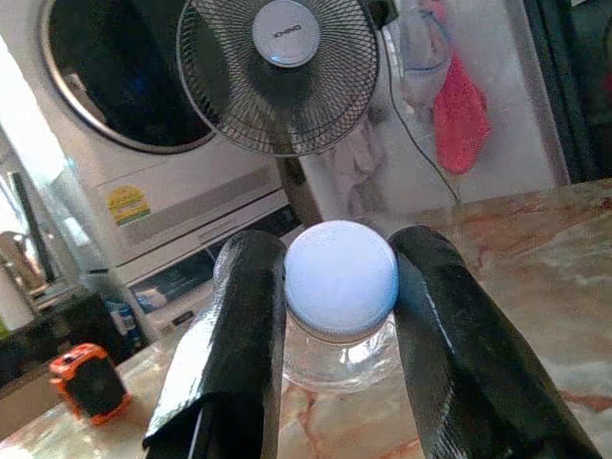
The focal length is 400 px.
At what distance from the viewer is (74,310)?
94.6 cm

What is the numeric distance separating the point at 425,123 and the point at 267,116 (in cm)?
43.8

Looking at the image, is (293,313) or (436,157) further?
(436,157)

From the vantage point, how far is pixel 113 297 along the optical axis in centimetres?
98.7

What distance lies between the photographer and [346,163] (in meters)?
1.023

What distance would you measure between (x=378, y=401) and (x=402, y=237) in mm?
266

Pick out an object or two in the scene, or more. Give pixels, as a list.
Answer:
- clear bottle (340, 280)

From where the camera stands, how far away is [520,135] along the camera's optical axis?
32.41 inches

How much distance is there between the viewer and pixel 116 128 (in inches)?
35.95

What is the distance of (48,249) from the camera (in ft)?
3.428

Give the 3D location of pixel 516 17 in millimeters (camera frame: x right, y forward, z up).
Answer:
(416, 768, 419)

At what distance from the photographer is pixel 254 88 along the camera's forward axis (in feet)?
2.170

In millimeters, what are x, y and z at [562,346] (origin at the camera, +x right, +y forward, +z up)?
(202, 305, -92)

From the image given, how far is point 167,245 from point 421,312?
3.161ft

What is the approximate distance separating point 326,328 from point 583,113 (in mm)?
954

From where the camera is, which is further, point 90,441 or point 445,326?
point 90,441

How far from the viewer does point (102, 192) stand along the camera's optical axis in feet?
2.943

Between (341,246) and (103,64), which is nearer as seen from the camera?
(341,246)
